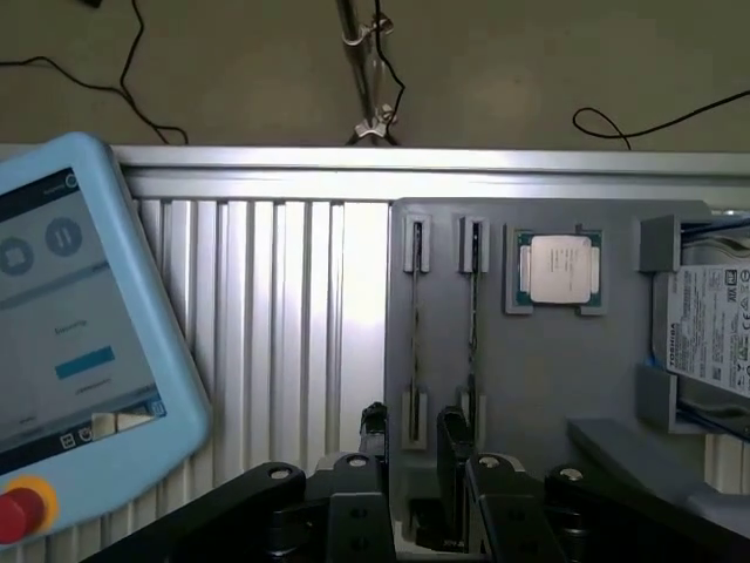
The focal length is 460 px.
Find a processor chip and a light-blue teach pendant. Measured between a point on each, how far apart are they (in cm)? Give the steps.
Processor chip: at (560, 270), depth ≈ 28.5 cm
Light-blue teach pendant: at (70, 352), depth ≈ 28.4 cm
Difference across the image ≈ 30.9 cm
Depth difference = 28.5 − 28.4 = 0.1 cm
Total distance = √(difference across the image² + depth difference²) = √(30.9² + 0.1²) = 30.9 cm
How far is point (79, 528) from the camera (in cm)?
32.3
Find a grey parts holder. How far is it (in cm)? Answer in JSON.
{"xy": [539, 387], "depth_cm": 29.8}
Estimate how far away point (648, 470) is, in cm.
21.1
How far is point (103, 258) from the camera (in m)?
0.277
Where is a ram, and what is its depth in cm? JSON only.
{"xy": [416, 317], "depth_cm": 30.2}
